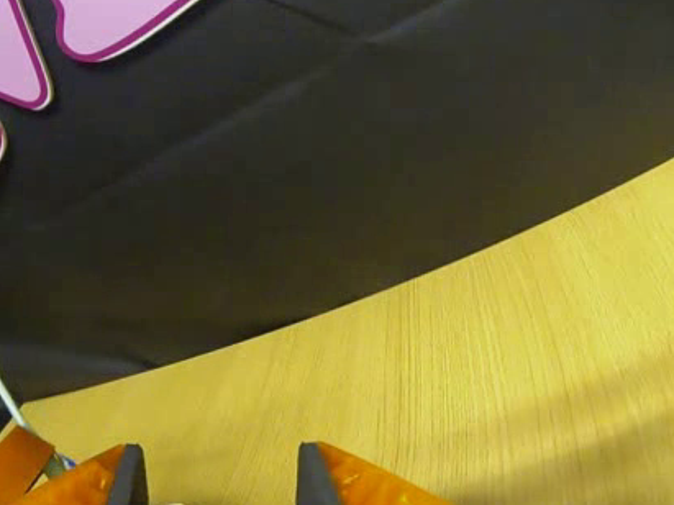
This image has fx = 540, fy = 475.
The depth of the point at x=368, y=400 is 16 inches.
The camera depth at the point at x=189, y=423 is 19 inches.
By my estimate, the point at x=464, y=45 is 13 inches from the camera.
Taking depth into account, the point at x=464, y=45 and the point at x=368, y=400 are 12 inches apart.
The distance from the point at x=45, y=35 to the point at x=566, y=240 is 17 inches.
Along the camera's viewing axis, the point at x=594, y=463 is 10 inches out.
Relative to the camera, the point at x=45, y=35 sits at a depth of 12 inches.
Between the point at x=566, y=240 and the point at x=555, y=420, the one more in the foreground is the point at x=555, y=420.
